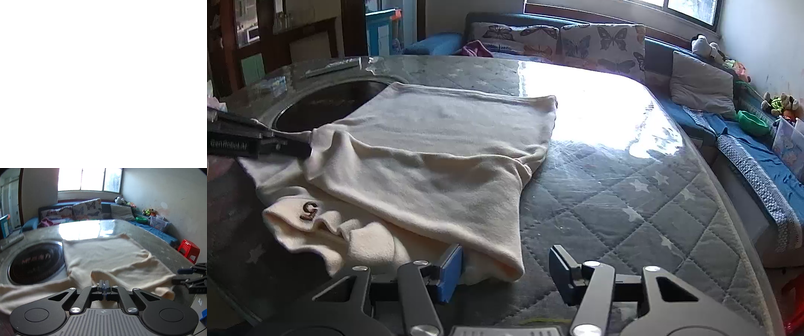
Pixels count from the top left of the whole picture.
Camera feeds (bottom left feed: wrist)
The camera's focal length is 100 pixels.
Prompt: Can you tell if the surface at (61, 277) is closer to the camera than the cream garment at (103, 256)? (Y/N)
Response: Y

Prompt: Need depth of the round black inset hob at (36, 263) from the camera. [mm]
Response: Approximately 248 mm.

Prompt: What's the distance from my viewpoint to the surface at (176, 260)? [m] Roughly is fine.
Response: 0.33 m, roughly.

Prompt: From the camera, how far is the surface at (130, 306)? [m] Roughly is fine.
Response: About 0.06 m.

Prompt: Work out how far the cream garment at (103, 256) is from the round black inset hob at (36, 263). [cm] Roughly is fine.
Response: Somewhere around 22 cm.

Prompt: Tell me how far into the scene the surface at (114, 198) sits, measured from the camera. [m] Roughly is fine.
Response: It's 2.84 m away.

